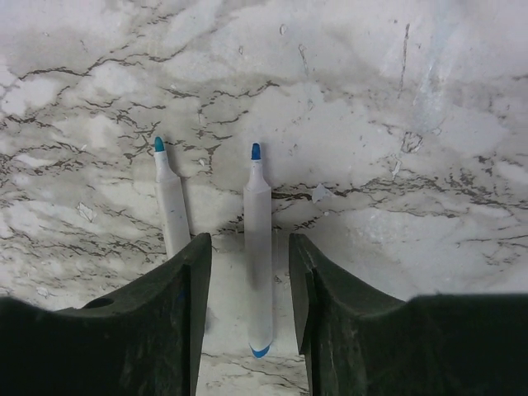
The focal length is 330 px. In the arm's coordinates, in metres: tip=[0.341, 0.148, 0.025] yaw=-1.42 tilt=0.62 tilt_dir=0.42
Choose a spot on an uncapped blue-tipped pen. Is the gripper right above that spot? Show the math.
Uncapped blue-tipped pen: pixel (259, 256)
Spot straight below the gripper: (252, 236)
Offset right in the image ≈ 0.004 m
Offset up in the image ≈ -0.010 m
Image right, in the arm's axes = (cos(yaw), sin(yaw)) = (cos(-1.42), sin(-1.42)) = (0.150, -0.989)
Image up, in the arm's axes = (-sin(yaw), cos(yaw)) = (0.989, 0.150)
Move = offset right * image right + offset up * image up = 0.004 * (0.150, -0.989) + (-0.010) * (0.989, 0.150) = (-0.009, -0.005) m
Goal = tip + move = (0.341, 0.148) + (-0.009, -0.005) = (0.332, 0.143) m
Distance to move = sqrt((-0.009)^2 + (-0.005)^2) = 0.010 m
Lined up (within 0.02 m)? 0.010 < 0.02, so yes
